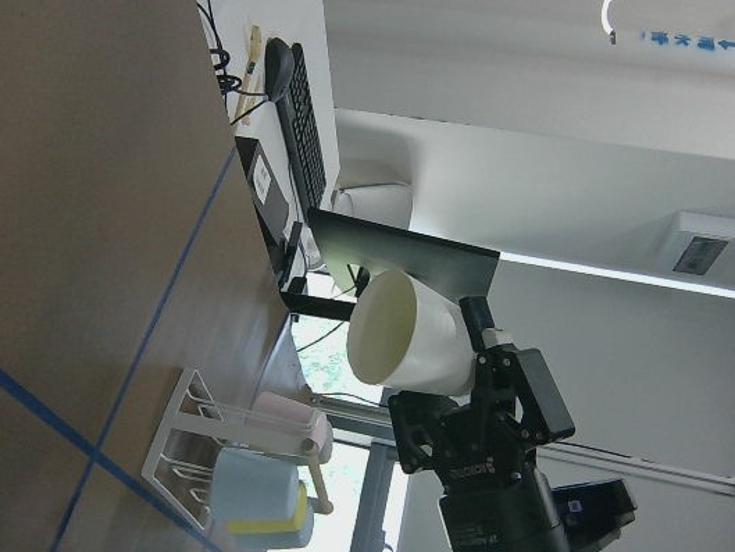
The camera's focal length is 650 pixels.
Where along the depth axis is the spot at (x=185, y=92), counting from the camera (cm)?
Approximately 64.4 centimeters.
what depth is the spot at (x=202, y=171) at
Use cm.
Roughly 71.1 centimeters.
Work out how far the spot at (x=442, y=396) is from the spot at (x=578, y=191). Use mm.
2150 millimeters
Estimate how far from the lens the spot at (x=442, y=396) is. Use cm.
Roughly 55.6 centimeters from the viewpoint.
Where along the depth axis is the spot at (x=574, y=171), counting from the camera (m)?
2.436 meters.
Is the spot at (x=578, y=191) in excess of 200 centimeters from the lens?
Yes
